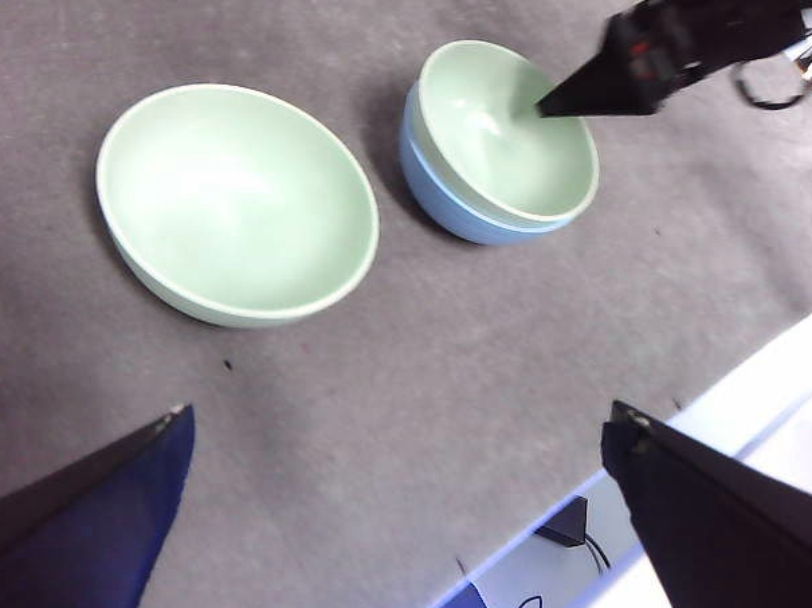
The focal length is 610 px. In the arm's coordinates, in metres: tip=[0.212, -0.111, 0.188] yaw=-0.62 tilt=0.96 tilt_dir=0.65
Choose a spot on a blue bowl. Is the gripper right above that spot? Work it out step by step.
Blue bowl: at (450, 212)
Where the gripper would land: (242, 555)
Gap right in the picture ≈ 0.101 m
Gap up in the picture ≈ 0.208 m
Picture right, in the arm's axes = (cos(yaw), sin(yaw)) = (cos(-0.62), sin(-0.62)) = (0.814, -0.581)
Picture up, in the arm's axes = (-sin(yaw), cos(yaw)) = (0.581, 0.814)
Move = gap right · picture right + gap up · picture up = 0.101 · (0.814, -0.581) + 0.208 · (0.581, 0.814) = (0.203, 0.111) m
Goal = tip + move = (0.212, -0.111) + (0.203, 0.111) = (0.415, 0.000) m
Length of the move = √(0.203² + 0.111²) = 0.231 m
Lined up (within 0.02 m)? 0.231 ≥ 0.02, so no
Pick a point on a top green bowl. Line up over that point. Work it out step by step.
Top green bowl: at (524, 167)
Where the gripper would land: (242, 555)
Gap right in the picture ≈ 0.174 m
Gap up in the picture ≈ 0.285 m
Picture right, in the arm's axes = (cos(yaw), sin(yaw)) = (cos(-0.62), sin(-0.62)) = (0.814, -0.581)
Picture up, in the arm's axes = (-sin(yaw), cos(yaw)) = (0.581, 0.814)
Move = gap right · picture right + gap up · picture up = 0.174 · (0.814, -0.581) + 0.285 · (0.581, 0.814) = (0.307, 0.131) m
Goal = tip + move = (0.212, -0.111) + (0.307, 0.131) = (0.519, 0.020) m
Length of the move = √(0.307² + 0.131²) = 0.334 m
Lined up already (within 0.02 m)? 0.334 ≥ 0.02, so no
